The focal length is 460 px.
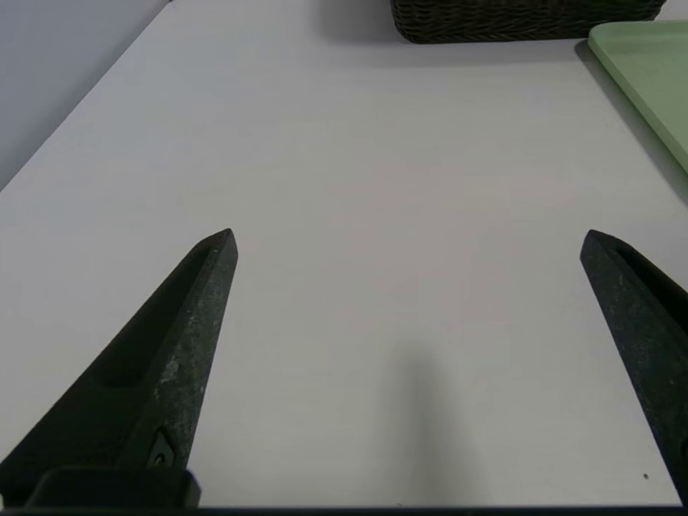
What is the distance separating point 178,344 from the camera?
84 millimetres

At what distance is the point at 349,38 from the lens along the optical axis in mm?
437

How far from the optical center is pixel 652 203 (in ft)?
0.832

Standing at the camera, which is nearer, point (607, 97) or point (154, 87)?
point (607, 97)

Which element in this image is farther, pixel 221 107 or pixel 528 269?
pixel 221 107

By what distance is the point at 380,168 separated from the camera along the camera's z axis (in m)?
0.293

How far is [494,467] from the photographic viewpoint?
0.166 m

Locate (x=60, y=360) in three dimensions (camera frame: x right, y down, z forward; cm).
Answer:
(-12.8, 4.7, 21.5)

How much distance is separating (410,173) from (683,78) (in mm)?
246

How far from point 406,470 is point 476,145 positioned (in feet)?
0.701

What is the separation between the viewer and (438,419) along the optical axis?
181 mm

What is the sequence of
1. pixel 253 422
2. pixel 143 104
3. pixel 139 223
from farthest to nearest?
pixel 143 104 > pixel 139 223 > pixel 253 422

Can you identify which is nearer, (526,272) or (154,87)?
(526,272)

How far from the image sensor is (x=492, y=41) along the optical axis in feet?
1.356

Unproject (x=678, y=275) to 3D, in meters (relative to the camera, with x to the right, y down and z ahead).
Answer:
(0.165, 0.009, 0.218)

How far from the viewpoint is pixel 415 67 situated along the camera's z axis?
1.274 feet

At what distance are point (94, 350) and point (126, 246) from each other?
0.067 metres

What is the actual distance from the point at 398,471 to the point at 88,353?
14.8 cm

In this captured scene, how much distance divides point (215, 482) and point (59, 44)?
37.5cm

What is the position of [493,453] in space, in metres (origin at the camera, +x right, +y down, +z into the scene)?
(0.056, 0.073, 0.170)

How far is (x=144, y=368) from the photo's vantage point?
0.256ft

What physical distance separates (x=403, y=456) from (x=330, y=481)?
28mm

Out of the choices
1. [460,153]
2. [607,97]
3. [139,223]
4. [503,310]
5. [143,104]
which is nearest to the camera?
[503,310]
